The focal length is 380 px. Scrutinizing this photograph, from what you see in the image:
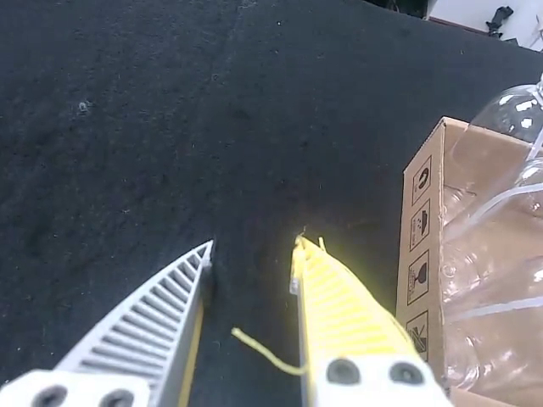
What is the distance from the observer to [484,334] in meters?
0.206

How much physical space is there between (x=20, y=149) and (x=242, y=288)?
18.8 cm

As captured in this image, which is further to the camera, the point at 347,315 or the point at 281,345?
the point at 281,345

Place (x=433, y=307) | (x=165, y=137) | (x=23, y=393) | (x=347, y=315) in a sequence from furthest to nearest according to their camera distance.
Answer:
(x=165, y=137)
(x=433, y=307)
(x=347, y=315)
(x=23, y=393)

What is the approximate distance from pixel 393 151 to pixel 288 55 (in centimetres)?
14.2

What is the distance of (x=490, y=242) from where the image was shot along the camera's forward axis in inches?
9.44

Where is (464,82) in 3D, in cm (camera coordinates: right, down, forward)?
(17.6, -10.9, 34.9)

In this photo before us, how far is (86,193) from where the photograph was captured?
24.8cm

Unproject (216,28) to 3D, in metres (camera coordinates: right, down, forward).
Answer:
(-0.052, -0.171, 0.377)

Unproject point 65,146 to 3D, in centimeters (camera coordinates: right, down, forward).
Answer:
(-14.4, -4.0, 27.2)

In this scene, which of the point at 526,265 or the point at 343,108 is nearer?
the point at 526,265

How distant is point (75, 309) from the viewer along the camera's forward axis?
0.203 meters

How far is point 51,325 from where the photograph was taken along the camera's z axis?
0.197 m

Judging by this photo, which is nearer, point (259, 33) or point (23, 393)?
point (23, 393)

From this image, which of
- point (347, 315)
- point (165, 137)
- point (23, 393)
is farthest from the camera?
point (165, 137)

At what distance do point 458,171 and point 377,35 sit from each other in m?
0.208

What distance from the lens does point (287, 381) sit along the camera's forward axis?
0.621 ft

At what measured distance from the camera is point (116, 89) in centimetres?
31.2

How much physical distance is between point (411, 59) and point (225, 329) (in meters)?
0.303

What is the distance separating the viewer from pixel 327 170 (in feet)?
0.902

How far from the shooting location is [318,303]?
0.106m

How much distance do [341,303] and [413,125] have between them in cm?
24.5

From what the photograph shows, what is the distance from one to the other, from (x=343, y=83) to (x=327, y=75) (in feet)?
0.056
